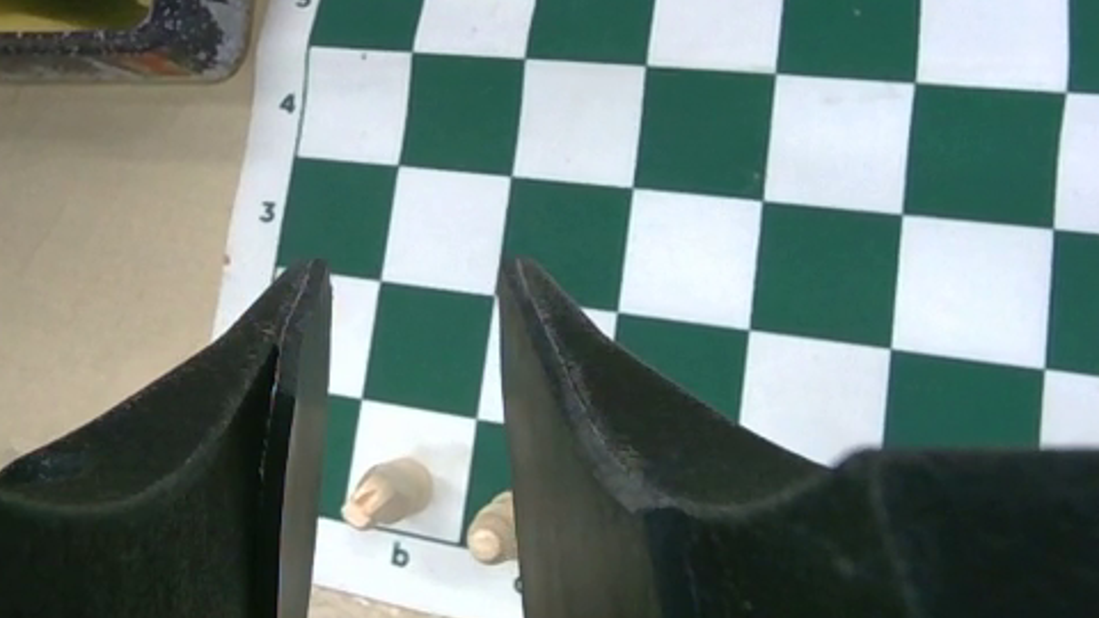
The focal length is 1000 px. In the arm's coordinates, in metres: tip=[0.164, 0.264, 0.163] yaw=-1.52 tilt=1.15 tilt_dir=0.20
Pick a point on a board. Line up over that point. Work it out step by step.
Board: pixel (894, 83)
Where the gripper would land: (585, 343)
Gap right in the image ≈ 0.091 m
Gap up in the image ≈ 0.069 m
Image right, in the arm's axes = (cos(yaw), sin(yaw)) = (cos(-1.52), sin(-1.52)) = (0.051, -0.999)
Image up, in the arm's axes = (-sin(yaw), cos(yaw)) = (0.999, 0.051)
Move = gap right × image right + gap up × image up = 0.091 × (0.051, -0.999) + 0.069 × (0.999, 0.051) = (0.074, -0.087) m
New position = tip + move = (0.164, 0.264) + (0.074, -0.087) = (0.238, 0.177) m
Length of the move = √(0.074² + (-0.087)²) = 0.114 m
Lined up to begin with (within 0.02 m)? 0.114 ≥ 0.02, so no
